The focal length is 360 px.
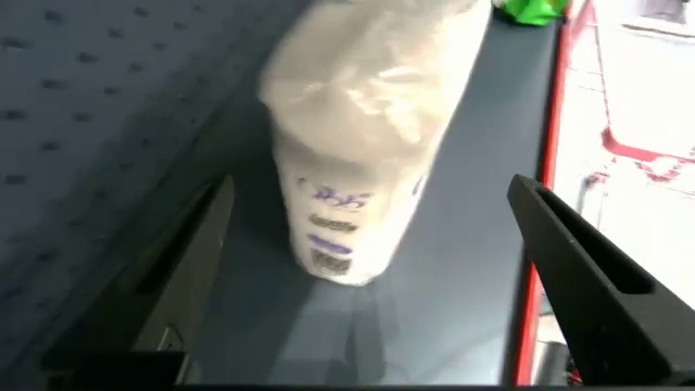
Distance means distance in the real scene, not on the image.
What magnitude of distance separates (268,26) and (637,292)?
0.41 metres

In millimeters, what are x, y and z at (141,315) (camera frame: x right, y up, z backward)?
(-41, -23, -71)

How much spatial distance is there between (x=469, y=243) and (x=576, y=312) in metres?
0.18

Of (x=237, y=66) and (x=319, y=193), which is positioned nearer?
(x=319, y=193)

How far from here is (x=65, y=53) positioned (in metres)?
0.22

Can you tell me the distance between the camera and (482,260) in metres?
0.26

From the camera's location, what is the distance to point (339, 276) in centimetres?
23.7

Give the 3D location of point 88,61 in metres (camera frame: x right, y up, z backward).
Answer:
(-0.169, 0.091, -0.231)

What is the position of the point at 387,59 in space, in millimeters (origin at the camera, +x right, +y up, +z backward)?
(14, 50, -125)

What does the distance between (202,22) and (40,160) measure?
0.17 m

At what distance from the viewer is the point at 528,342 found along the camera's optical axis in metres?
0.24

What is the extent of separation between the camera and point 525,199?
11.1 centimetres

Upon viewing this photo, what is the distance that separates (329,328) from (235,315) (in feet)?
0.21

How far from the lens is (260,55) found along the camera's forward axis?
0.39 m

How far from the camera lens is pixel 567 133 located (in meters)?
0.34

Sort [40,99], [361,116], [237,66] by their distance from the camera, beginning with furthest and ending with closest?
[237,66]
[40,99]
[361,116]

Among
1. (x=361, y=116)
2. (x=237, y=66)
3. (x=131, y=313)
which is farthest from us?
(x=237, y=66)

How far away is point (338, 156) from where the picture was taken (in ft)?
0.40

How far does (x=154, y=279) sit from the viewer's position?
83 millimetres

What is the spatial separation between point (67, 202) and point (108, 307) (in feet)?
0.71

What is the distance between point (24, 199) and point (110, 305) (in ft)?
0.67

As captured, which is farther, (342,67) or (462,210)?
(462,210)

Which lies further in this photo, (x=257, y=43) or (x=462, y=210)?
(x=257, y=43)
